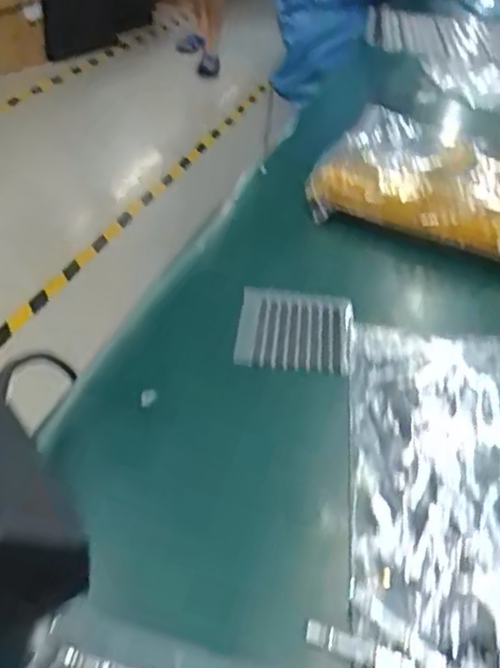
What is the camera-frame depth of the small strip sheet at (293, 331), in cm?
38.7
